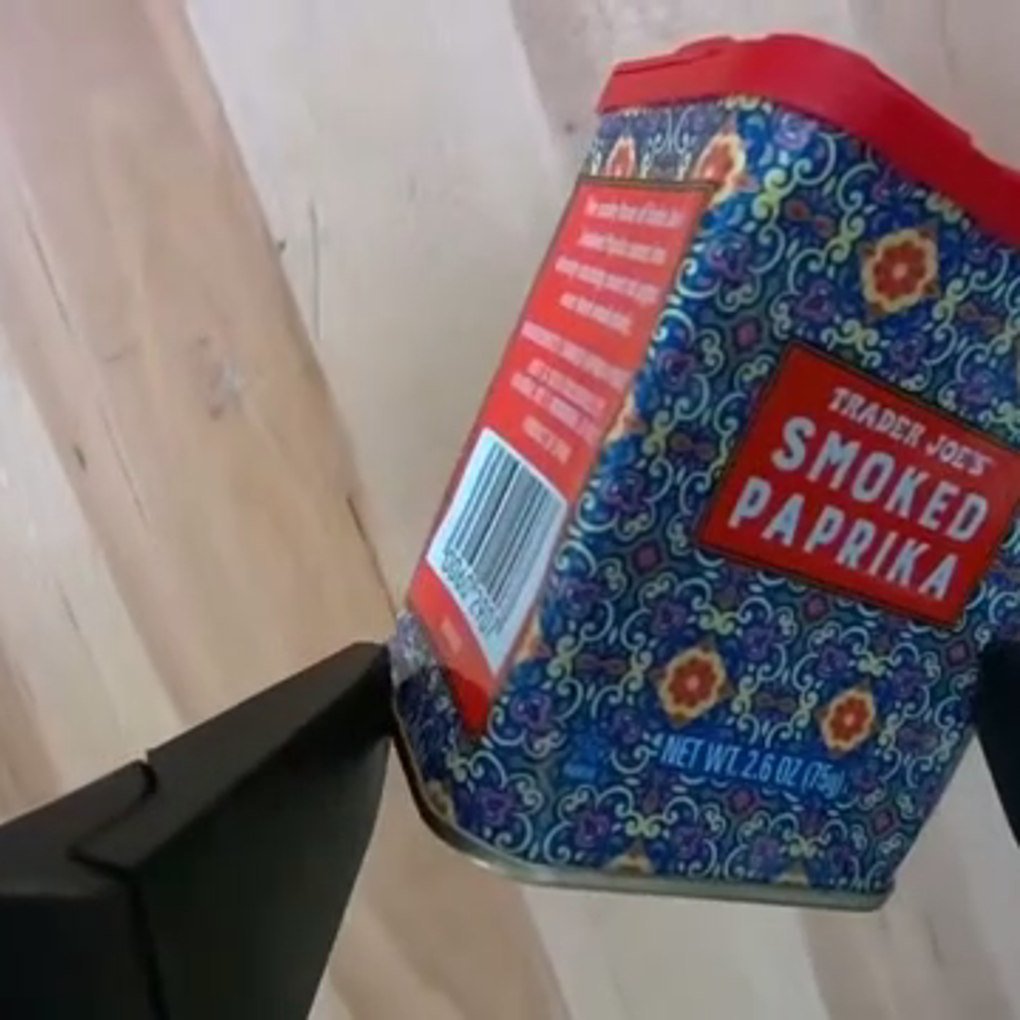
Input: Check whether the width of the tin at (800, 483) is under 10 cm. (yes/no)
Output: yes
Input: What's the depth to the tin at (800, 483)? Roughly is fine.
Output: 9 cm
